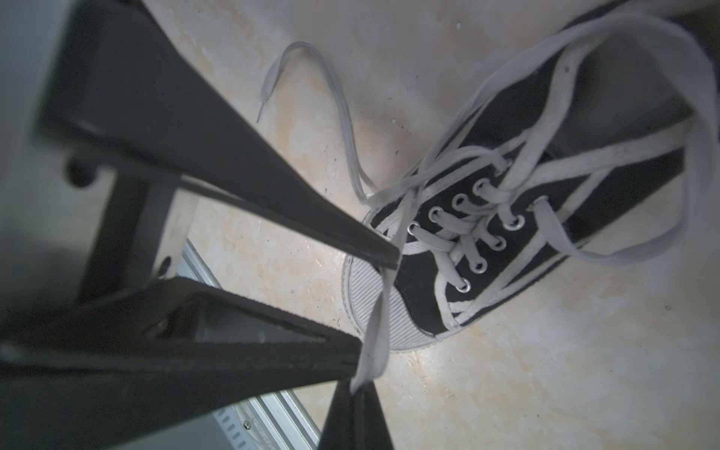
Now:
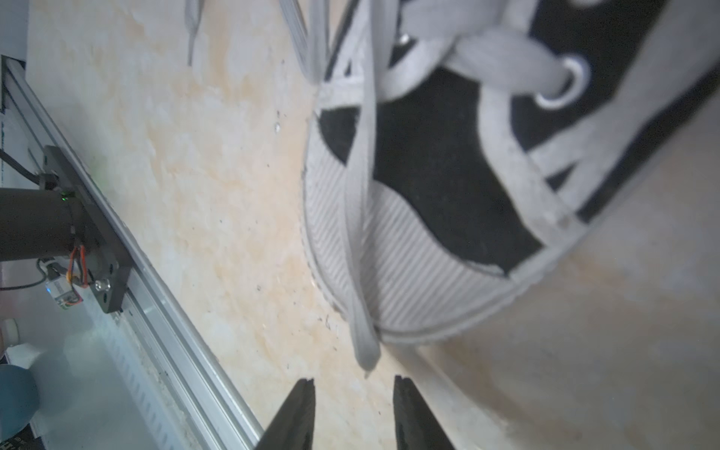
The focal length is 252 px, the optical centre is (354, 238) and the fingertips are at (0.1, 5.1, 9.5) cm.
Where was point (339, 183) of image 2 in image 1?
[375, 281]
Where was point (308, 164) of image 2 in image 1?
[355, 260]
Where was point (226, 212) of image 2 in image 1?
[273, 236]
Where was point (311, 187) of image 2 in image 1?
[354, 271]
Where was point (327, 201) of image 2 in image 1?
[365, 284]
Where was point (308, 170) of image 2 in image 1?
[354, 262]
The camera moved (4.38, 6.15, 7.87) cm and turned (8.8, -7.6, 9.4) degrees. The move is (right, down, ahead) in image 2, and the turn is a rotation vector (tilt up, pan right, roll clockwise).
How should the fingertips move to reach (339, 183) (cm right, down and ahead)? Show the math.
Same point in image 1: (375, 281)
Lens distortion: small, but non-square pixels can throw off triangulation
Estimated depth ≈ 7.7 cm
Right of the camera ≈ -0.5 cm
Down from the camera ≈ -1.5 cm
From the fingertips = (right, down, depth) - fingertips = (-0.5, -1.5, 7.7) - (0.1, 5.1, 9.5) = (-0.6, -6.6, -1.8) cm
Between the fingers? no
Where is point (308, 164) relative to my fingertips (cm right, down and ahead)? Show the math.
Same point in image 1: (355, 260)
Lens distortion: small
With the camera's turn undone = (355, 260) rotated by (-8.8, 7.6, -9.4) degrees = (396, 297)
Shift in y = 297 - 164 = 133 px
Pixels from centre = 297 - 238 = 59 px
Depth = (focal length × move down - pixels from centre × move ahead) / shift = (252 × 6.15 - 59 × 7.87) / 133 = (1549.8 - 464.33) / 133 = 1085.47 / 133 = 8.2 cm
Right of the camera = (x - centre x) × depth / focal length = (308 - 354) × 8.2 / 252 = -1.5 cm
Down from the camera = (y - centre y) × depth / focal length = (164 - 238) × 8.2 / 252 = -2.4 cm
From the fingertips = (right, down, depth) - fingertips = (-1.5, -2.4, 8.2) - (0.1, 5.1, 9.5) = (-1.6, -7.5, -1.3) cm
Between the fingers? no
